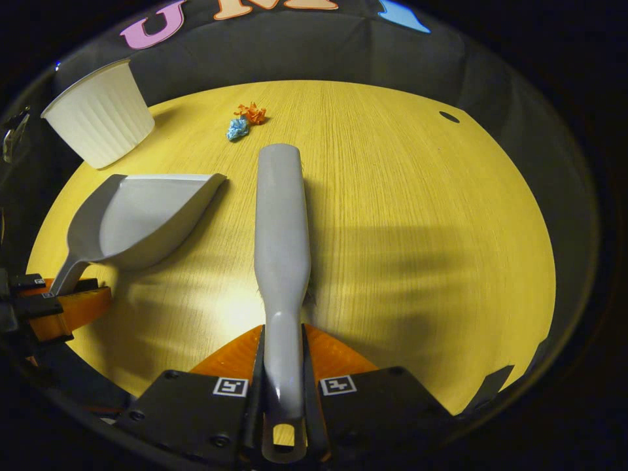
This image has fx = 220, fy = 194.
Prompt: How far away does the spot at pixel [426, 333] sit from the point where this was shot?
(1) 7.5cm
(2) 69.7cm
(3) 15.7cm
(4) 33.1cm
Response: (3) 15.7cm

Prompt: Of the spot at pixel [377, 286] and the spot at pixel [191, 108], which is a longer way from the camera?
(1) the spot at pixel [191, 108]
(2) the spot at pixel [377, 286]
Response: (1) the spot at pixel [191, 108]

Prompt: closer one? the spot at pixel [432, 279] / the spot at pixel [195, 348]
(1) the spot at pixel [432, 279]
(2) the spot at pixel [195, 348]
Response: (2) the spot at pixel [195, 348]

Prompt: Guess how far the spot at pixel [240, 246] is from the lens.
(1) 6.3cm
(2) 33.2cm
(3) 11.0cm
(4) 19.1cm
Response: (4) 19.1cm

Prompt: In this picture, how far from the camera is the spot at pixel [215, 102]?
(1) 35.7cm
(2) 70.6cm
(3) 277.3cm
(4) 140.0cm
Response: (1) 35.7cm

Prompt: Could you tell me how far apart the spot at pixel [240, 246] and the spot at pixel [432, 279] really are?
(1) 19.4cm
(2) 12.4cm
Response: (1) 19.4cm

